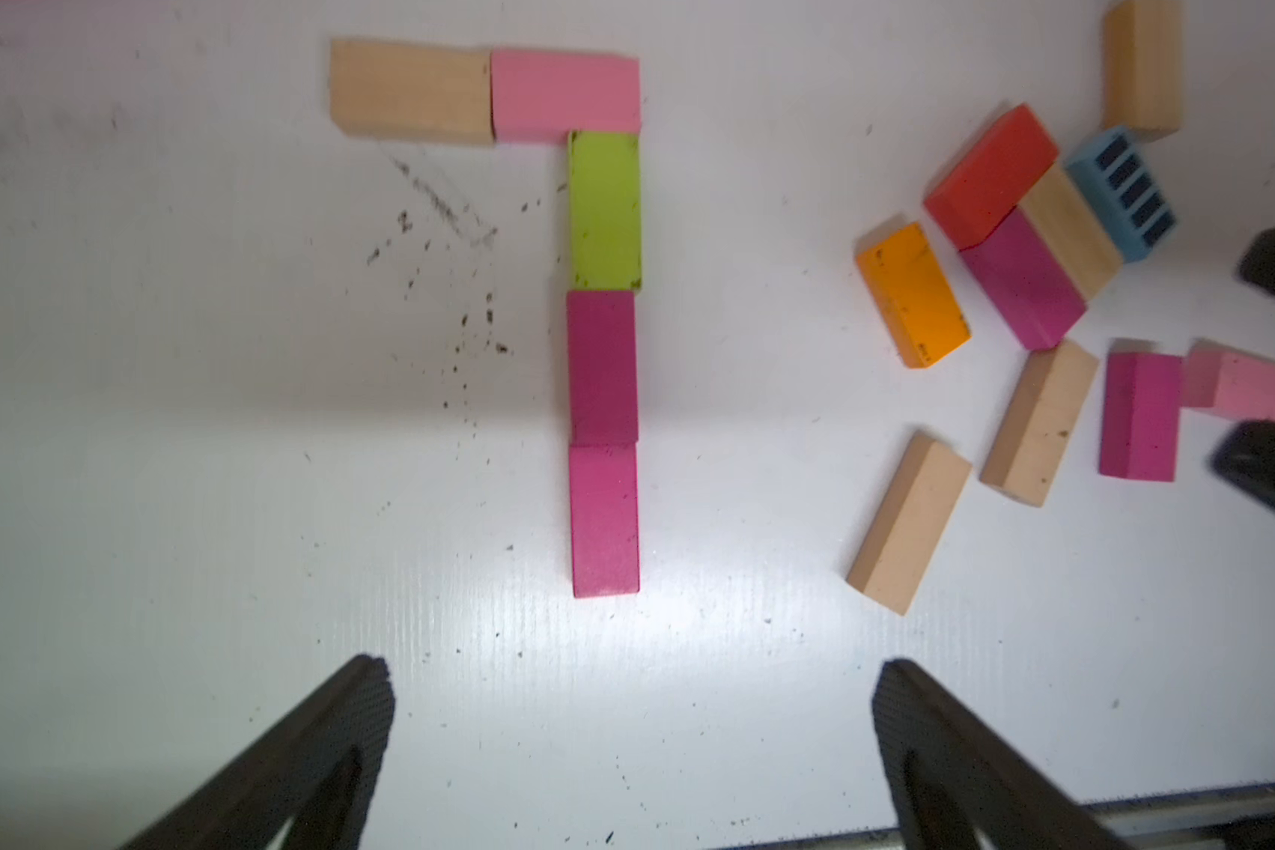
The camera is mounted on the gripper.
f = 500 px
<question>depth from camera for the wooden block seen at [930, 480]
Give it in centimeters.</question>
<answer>23.2</answer>
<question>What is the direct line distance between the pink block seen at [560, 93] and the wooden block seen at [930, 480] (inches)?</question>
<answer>8.9</answer>
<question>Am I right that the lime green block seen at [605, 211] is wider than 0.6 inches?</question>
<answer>Yep.</answer>
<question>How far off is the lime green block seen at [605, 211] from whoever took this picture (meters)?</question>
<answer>0.205</answer>
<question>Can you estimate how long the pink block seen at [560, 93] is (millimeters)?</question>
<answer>59</answer>
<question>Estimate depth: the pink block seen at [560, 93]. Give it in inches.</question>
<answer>7.9</answer>
